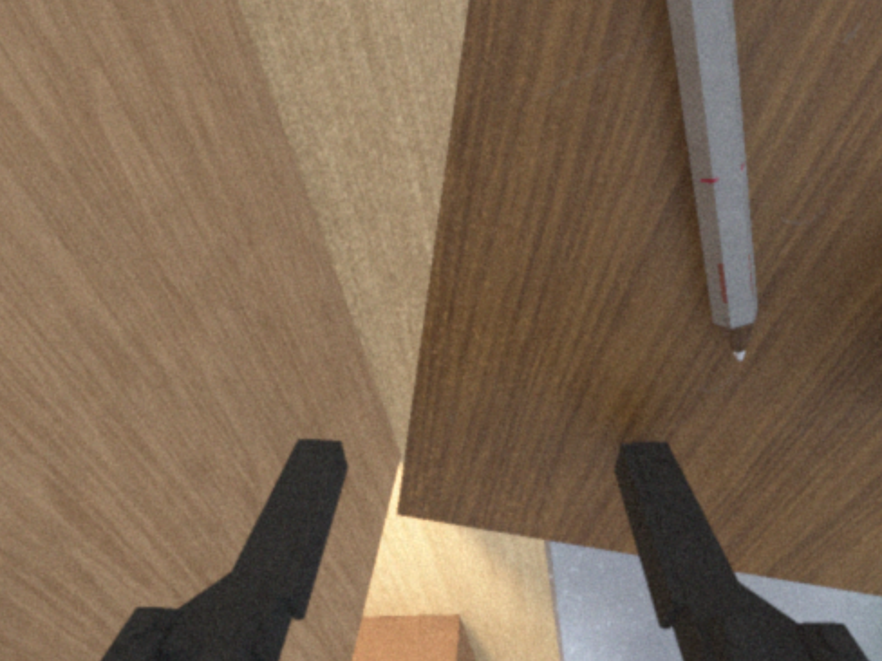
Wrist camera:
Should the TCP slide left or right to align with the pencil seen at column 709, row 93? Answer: right
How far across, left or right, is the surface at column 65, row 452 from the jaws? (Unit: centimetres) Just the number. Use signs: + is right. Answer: -26.2
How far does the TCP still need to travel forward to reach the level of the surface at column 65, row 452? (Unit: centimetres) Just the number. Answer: 11.8
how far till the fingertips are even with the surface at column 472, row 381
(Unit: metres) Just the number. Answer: 0.008
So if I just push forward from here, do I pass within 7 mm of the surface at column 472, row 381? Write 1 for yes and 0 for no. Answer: 0
